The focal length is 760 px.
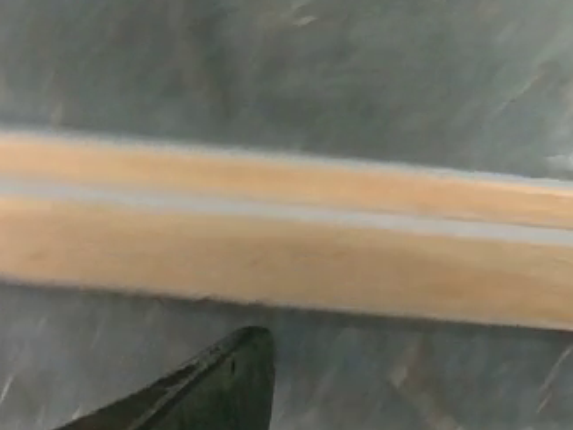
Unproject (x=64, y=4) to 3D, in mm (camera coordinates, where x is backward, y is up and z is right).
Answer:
(-141, 35, -36)

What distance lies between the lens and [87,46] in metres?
0.142

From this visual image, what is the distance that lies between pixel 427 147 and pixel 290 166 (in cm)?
2.5

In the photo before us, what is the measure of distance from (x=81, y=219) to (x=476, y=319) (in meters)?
0.073

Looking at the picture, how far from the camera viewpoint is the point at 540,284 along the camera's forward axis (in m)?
0.131

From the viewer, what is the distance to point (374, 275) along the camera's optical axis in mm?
138

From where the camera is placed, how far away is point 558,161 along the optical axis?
130mm

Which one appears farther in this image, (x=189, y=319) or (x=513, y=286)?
(x=189, y=319)

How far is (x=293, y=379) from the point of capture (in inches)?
6.21

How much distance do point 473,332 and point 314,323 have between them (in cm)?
3.1

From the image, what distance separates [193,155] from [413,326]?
0.052 m

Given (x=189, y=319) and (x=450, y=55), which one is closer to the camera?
(x=450, y=55)

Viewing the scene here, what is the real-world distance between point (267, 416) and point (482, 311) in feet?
0.147

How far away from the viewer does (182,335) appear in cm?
15.9

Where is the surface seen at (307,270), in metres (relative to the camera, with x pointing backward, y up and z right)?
(-0.141, -0.010, 0.004)

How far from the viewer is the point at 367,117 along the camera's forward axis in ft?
0.444

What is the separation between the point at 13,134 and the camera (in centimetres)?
15.2

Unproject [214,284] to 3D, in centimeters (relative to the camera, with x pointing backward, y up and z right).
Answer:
(-14.7, -1.3, -1.2)

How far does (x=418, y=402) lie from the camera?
6.04 inches

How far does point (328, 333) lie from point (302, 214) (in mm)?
28
